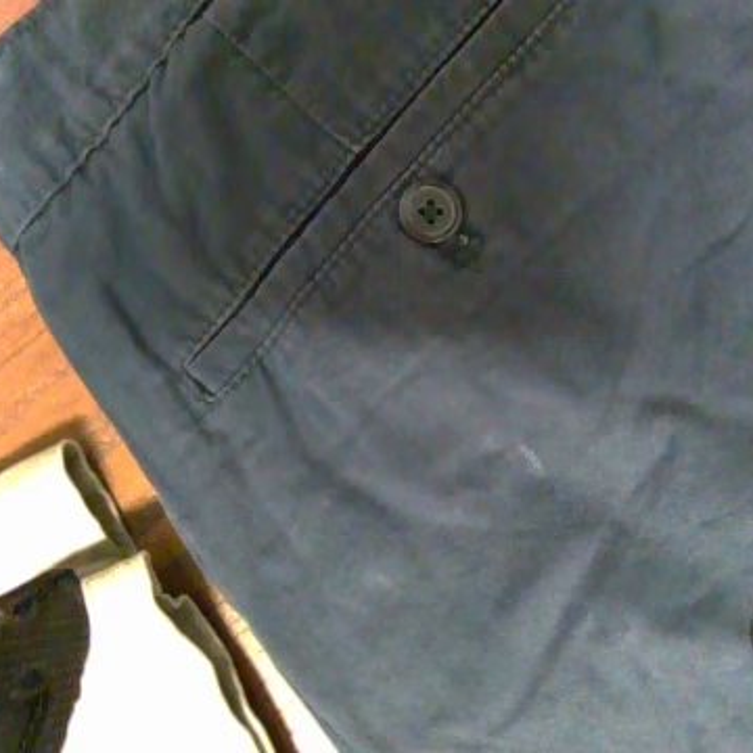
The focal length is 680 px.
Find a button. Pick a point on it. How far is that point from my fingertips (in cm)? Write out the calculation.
Where the fingertips would meet: pixel (412, 623), depth ≈ 9.5 cm
Button: pixel (431, 206), depth ≈ 16.5 cm
Forward = object depth − fingertip depth = 16.5 − 9.5 = 7.0 cm
Right of the fingertips ≈ 0.4 cm
Down from the fingertips ≈ -7.6 cm
Straight-line distance = √(forward² + right² + down²) = √(7.0² + 0.4² + (-7.6)²) = 10.3 cm
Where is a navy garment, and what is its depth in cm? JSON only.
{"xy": [492, 463], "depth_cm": 16.6}
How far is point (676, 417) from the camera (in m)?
0.160
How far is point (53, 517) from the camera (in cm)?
19.1
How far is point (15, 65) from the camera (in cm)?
17.1
